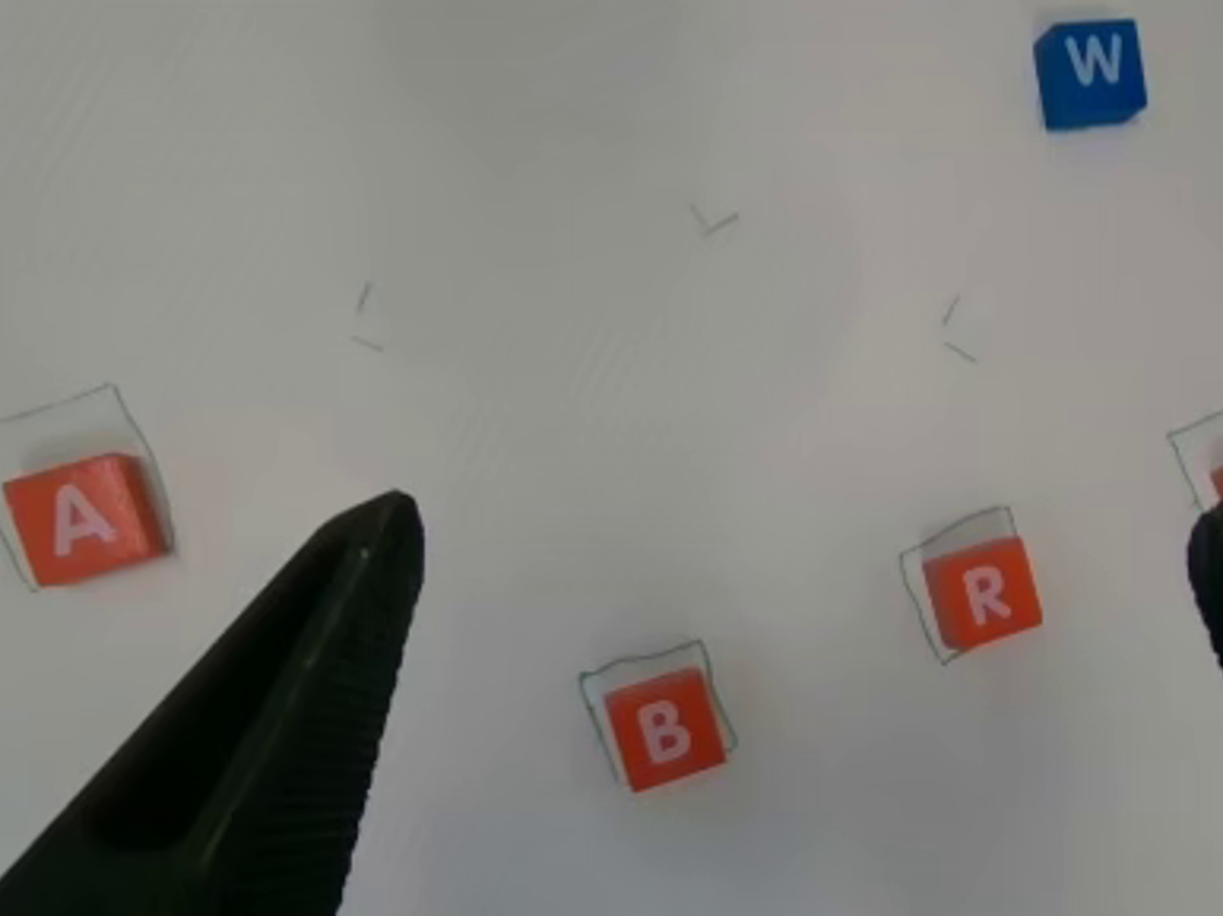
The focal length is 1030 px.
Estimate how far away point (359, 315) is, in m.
0.301
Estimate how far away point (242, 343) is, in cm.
29.5
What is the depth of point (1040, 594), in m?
0.342
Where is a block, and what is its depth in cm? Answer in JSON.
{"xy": [80, 505], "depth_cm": 27.2}
